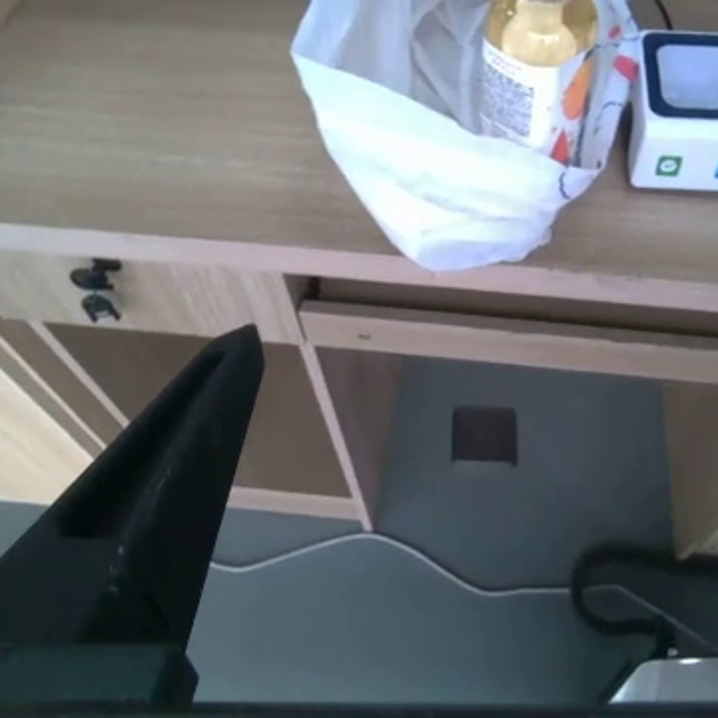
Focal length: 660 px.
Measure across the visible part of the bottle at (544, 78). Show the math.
Physical size: about 7.1 cm
Endpoints: (484, 72), (591, 83)
Size in pixels = sqrt((591 - 484)^2 + (83 - 72)^2) = 108 px
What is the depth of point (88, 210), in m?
0.49
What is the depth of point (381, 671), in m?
0.97
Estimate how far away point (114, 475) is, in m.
0.09
